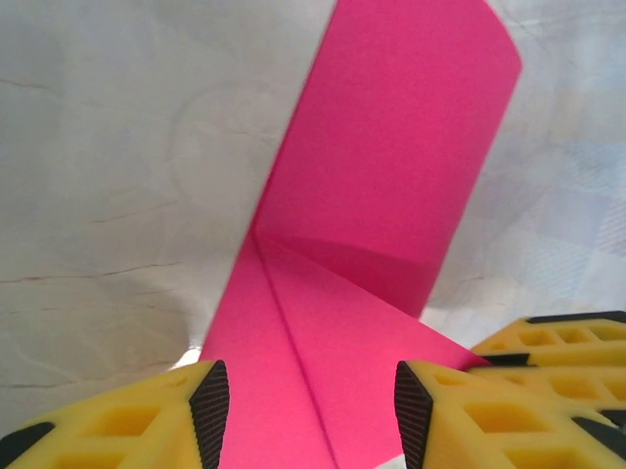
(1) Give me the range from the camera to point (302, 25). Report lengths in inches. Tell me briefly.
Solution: The range from the camera to point (302, 25) is 3.6 inches.
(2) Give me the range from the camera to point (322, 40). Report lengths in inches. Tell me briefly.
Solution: The range from the camera to point (322, 40) is 3.8 inches.
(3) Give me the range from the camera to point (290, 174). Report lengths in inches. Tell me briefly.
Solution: The range from the camera to point (290, 174) is 4.0 inches.
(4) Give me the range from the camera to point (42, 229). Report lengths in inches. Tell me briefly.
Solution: The range from the camera to point (42, 229) is 2.8 inches.
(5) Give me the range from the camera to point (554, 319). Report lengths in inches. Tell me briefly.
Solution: The range from the camera to point (554, 319) is 5.6 inches.
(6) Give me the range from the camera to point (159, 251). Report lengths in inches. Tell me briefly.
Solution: The range from the camera to point (159, 251) is 3.4 inches.
